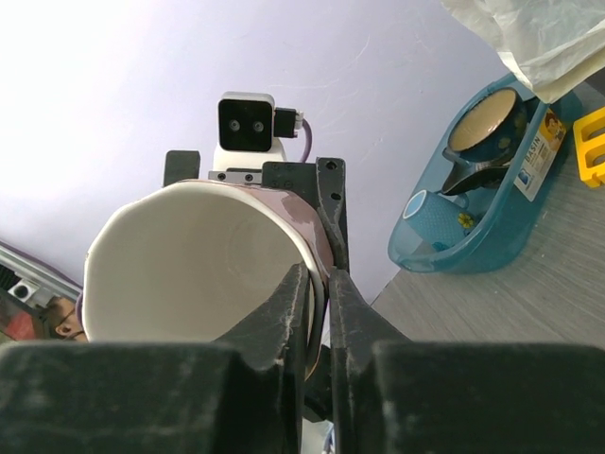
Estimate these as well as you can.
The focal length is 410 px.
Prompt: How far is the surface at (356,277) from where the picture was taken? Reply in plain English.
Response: From where the picture was taken, the surface at (356,277) is about 877 mm away.

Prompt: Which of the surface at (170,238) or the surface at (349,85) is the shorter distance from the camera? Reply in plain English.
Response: Looking at the surface at (170,238) and the surface at (349,85), the camera sits closer to the surface at (170,238).

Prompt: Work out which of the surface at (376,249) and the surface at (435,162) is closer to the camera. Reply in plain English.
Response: Between the surface at (376,249) and the surface at (435,162), the one closer to the camera is the surface at (435,162).

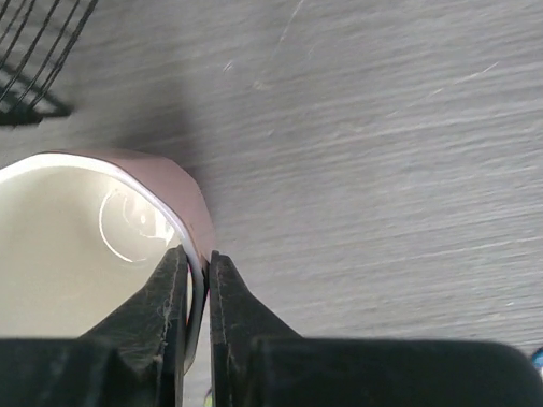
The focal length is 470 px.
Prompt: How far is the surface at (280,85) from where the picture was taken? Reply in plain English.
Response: From where the picture was taken, the surface at (280,85) is about 230 mm away.

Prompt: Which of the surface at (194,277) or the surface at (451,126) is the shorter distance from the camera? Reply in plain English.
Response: Looking at the surface at (194,277) and the surface at (451,126), the camera sits closer to the surface at (194,277).

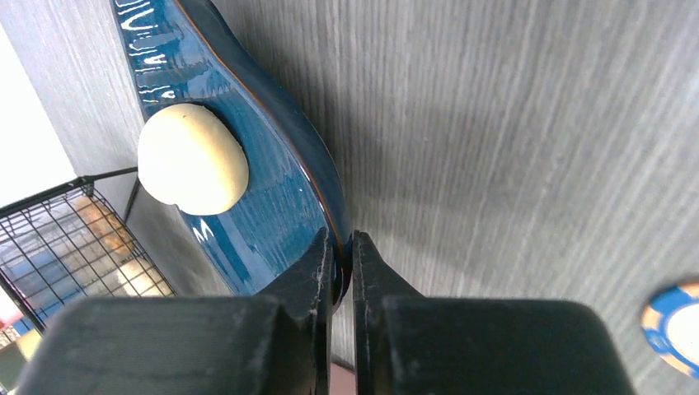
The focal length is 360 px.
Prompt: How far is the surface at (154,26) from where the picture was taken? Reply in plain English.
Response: From where the picture was taken, the surface at (154,26) is about 159 mm away.

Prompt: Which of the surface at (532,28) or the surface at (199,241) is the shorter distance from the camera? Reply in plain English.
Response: Looking at the surface at (532,28) and the surface at (199,241), the camera sits closer to the surface at (532,28).

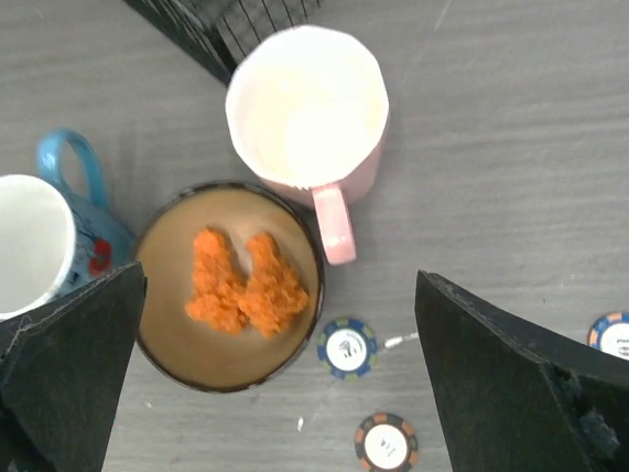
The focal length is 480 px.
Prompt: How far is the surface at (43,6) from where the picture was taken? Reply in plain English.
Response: From where the picture was taken, the surface at (43,6) is about 402 mm away.

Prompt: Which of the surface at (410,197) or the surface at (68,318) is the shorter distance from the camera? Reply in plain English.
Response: Looking at the surface at (410,197) and the surface at (68,318), the camera sits closer to the surface at (68,318).

